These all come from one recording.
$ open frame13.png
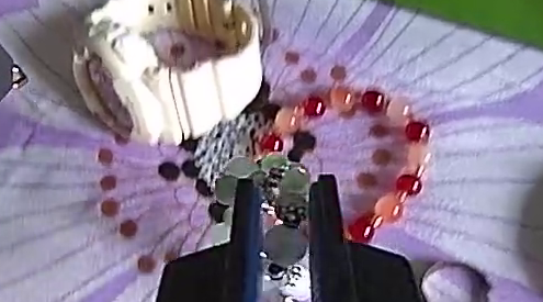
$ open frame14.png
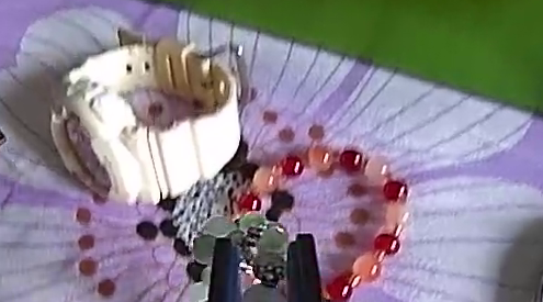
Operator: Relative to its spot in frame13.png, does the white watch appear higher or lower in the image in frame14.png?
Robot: Lower
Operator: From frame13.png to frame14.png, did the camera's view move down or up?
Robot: Up
